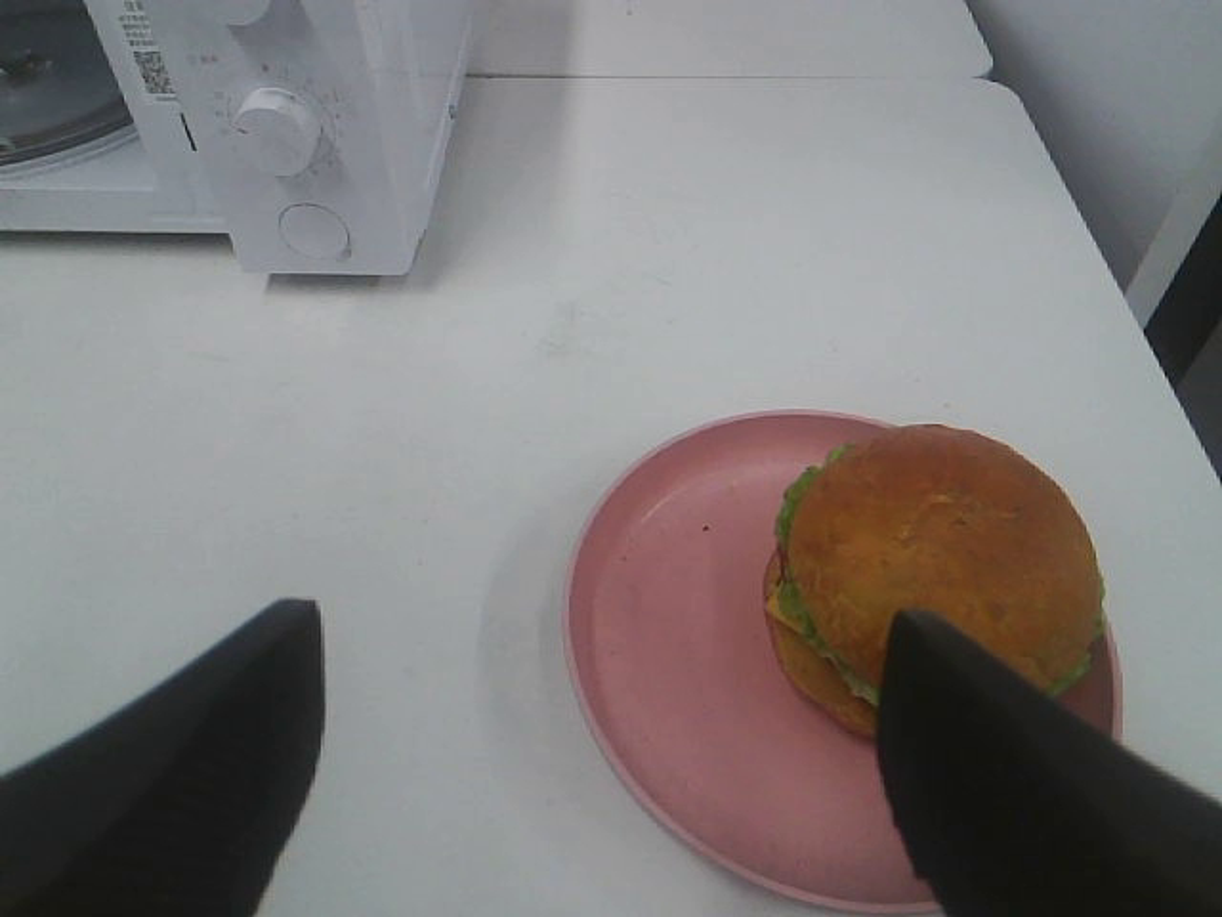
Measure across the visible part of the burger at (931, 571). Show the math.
Actual size ≈ 11.2 cm
Edges: (765, 610), (1089, 535)
Size in pixels = √((1089 − 765)² + (610 − 535)²) = 333 px
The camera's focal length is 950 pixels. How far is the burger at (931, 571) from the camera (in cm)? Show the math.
Depth = focal length × actual size ÷ size in pixels = 950 × 11.2 ÷ 333 = 32.0 cm
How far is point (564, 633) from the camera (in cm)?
36.6
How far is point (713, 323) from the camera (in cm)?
51.5
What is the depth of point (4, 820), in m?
0.07
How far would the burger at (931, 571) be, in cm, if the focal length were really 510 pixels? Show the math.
Depth = focal length × actual size ÷ size in pixels = 510 × 11.2 ÷ 333 = 17.2 cm
